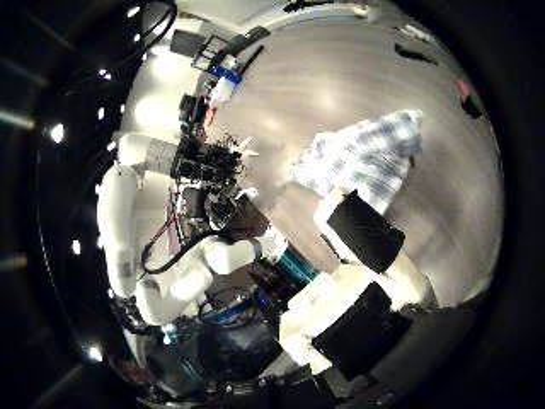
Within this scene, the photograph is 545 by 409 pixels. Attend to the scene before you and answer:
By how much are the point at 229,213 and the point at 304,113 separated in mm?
429

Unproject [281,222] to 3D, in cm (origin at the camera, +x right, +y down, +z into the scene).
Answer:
(5.1, 7.9, 47.5)

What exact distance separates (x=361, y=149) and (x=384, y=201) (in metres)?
0.14

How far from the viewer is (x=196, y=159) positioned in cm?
24.6

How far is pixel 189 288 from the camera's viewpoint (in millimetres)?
310

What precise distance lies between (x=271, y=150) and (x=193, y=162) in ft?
1.14

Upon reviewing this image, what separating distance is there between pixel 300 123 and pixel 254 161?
265 millimetres

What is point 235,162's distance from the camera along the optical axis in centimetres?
30.2

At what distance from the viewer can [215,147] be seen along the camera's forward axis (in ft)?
0.87

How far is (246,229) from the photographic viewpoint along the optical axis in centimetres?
178.2

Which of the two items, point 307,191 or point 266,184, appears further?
point 266,184

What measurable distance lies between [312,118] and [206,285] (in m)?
0.66

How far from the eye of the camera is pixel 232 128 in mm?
742

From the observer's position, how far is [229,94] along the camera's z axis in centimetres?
77.8

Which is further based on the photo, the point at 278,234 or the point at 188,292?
the point at 278,234

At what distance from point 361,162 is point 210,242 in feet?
1.75

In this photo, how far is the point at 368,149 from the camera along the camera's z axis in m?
0.25

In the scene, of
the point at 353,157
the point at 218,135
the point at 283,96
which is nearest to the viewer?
the point at 353,157

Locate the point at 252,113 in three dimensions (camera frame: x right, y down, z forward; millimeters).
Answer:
(-81, -470, 603)

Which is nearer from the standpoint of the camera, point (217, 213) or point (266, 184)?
point (217, 213)

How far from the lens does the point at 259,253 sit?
48.4 cm

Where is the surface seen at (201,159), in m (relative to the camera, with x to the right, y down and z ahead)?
(-0.141, -0.089, 0.247)

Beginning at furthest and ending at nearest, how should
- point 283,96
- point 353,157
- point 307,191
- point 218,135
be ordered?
point 218,135 → point 283,96 → point 307,191 → point 353,157
